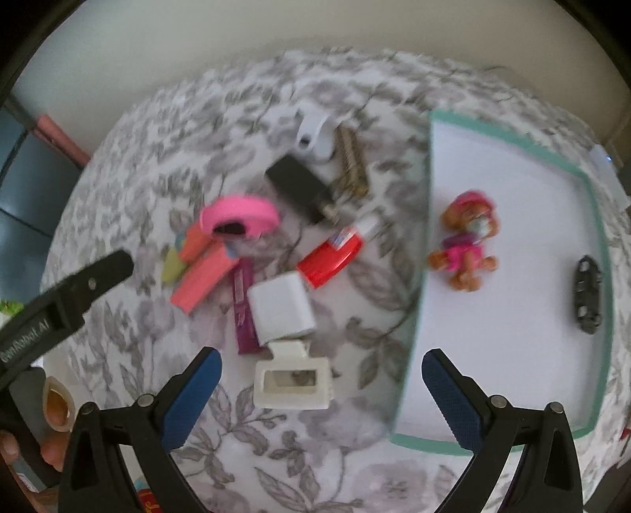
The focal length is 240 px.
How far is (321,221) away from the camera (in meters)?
0.204

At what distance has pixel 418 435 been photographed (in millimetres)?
144

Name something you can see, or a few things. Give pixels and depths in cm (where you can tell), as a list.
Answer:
- black toy car [587, 298]
- tray [512, 142]
- red tube [331, 259]: 17.4 cm
- pink-and-brown toy pup [465, 245]: 14.6 cm
- cream clip [292, 381]: 17.3 cm
- pink band [241, 217]

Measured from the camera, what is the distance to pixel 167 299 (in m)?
0.213

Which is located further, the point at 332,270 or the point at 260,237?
the point at 260,237

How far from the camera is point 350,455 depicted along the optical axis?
0.492 ft

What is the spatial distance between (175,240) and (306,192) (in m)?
0.141

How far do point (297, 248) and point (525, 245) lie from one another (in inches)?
8.28

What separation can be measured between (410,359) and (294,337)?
0.269 feet

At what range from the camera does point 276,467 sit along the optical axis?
0.506 ft

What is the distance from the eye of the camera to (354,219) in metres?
0.200

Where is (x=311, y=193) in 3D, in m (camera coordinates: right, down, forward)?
(-0.006, -0.062, 0.172)

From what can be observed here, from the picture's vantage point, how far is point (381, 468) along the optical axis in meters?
0.142

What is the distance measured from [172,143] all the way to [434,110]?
373 millimetres

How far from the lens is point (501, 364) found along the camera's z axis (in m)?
0.143

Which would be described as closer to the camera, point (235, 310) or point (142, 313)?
point (235, 310)

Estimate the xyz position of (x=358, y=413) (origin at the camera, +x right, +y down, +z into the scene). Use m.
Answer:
(0.029, 0.101, 0.159)

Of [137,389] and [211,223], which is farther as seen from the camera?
[137,389]
